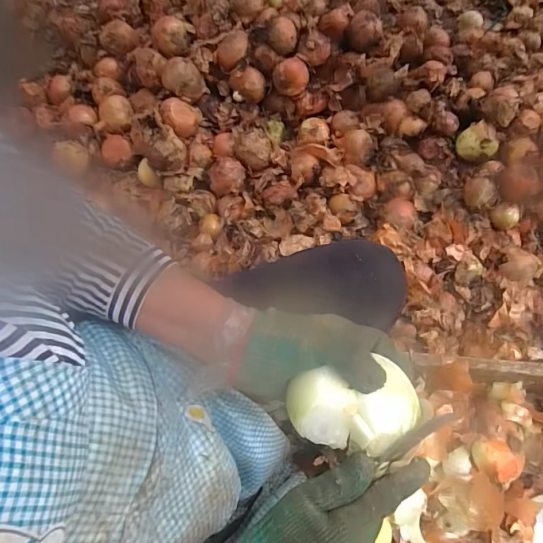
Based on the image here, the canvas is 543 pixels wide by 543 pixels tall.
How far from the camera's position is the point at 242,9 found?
41.99 inches

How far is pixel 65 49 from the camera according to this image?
4.124ft

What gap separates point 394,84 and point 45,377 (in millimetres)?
983

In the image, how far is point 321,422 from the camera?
294mm

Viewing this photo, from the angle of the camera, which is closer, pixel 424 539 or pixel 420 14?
pixel 424 539

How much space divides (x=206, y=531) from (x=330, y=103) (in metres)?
0.949

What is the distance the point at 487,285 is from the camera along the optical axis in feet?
2.661

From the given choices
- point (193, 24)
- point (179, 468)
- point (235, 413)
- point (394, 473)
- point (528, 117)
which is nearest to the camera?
point (394, 473)

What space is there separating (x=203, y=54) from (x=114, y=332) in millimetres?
835

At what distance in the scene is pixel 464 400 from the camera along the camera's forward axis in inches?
20.65

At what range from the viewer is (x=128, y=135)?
999 mm

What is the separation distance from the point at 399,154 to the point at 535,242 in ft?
1.200

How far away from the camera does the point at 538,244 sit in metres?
0.842

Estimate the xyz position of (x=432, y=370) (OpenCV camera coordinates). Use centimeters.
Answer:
(21.3, 13.0, 51.2)

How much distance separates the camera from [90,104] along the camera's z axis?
3.569ft

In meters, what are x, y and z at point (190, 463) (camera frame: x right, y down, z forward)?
(-0.072, 0.175, 0.374)

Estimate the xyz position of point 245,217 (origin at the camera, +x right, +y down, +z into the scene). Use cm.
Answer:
(-5.3, -11.7, 89.0)

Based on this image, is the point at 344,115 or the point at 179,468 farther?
the point at 344,115

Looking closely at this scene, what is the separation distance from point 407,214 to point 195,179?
48.6 centimetres

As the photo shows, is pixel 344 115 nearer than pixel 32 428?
No

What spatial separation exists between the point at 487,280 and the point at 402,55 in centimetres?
73.5

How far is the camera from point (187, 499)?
1.199 feet

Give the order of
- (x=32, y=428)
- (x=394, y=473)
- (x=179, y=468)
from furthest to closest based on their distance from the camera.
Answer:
(x=179, y=468), (x=394, y=473), (x=32, y=428)
